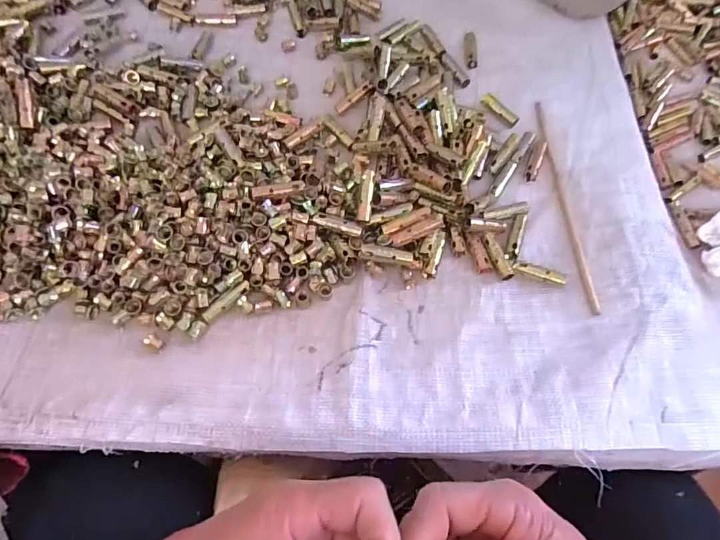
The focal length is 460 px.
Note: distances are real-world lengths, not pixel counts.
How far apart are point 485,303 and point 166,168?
0.28 m

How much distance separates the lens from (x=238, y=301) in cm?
34.1

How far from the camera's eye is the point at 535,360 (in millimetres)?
332

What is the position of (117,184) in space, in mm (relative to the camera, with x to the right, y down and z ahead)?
(-192, -68, 363)

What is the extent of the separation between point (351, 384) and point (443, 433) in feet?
0.23

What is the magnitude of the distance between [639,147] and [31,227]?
0.53 metres

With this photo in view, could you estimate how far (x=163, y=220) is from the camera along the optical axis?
1.123ft

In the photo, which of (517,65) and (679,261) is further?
(517,65)

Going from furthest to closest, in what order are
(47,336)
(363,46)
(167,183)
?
1. (363,46)
2. (167,183)
3. (47,336)

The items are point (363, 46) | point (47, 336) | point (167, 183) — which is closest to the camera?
point (47, 336)

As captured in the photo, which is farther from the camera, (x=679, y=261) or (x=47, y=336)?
(x=679, y=261)

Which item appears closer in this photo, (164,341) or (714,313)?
(164,341)

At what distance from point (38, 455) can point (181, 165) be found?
24.5cm

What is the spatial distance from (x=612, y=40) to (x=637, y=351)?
1.178 ft

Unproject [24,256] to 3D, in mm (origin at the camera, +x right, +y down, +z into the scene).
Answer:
(-245, -10, 336)

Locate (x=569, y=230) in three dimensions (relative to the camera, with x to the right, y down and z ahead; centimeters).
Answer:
(17.5, -3.3, 38.3)

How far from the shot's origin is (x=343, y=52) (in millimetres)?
468

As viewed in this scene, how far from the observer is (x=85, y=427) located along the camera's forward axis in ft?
0.97

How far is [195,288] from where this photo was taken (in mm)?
338

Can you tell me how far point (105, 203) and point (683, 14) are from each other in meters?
0.62

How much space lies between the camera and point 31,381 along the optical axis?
30.8cm

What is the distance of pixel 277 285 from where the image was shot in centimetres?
34.7

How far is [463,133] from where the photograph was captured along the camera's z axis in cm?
39.5
